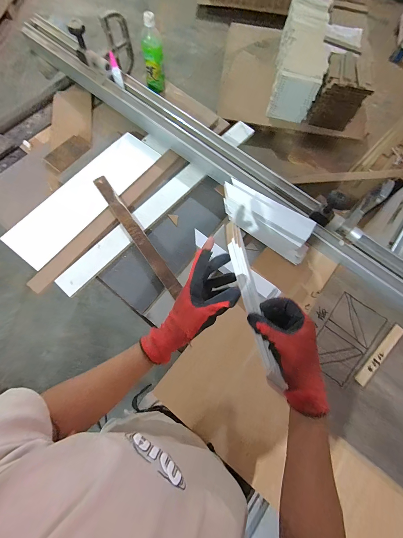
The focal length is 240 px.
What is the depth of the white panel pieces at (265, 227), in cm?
63.8
